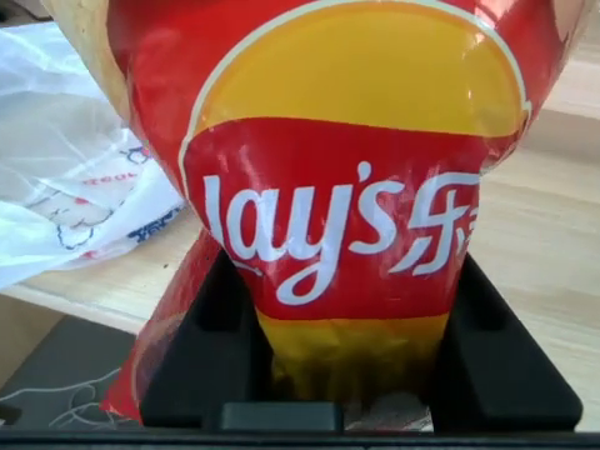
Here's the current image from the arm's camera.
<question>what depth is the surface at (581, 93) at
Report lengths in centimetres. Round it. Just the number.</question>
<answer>55</answer>
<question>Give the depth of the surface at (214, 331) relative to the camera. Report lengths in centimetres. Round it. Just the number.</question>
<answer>8</answer>
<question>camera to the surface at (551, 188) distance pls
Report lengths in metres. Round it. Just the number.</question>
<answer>0.44</answer>
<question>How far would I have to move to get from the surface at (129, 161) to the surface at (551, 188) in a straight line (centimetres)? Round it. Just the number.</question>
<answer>45</answer>
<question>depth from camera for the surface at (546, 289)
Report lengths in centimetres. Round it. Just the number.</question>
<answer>34</answer>
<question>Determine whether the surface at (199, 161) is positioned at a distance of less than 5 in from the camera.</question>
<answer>yes</answer>
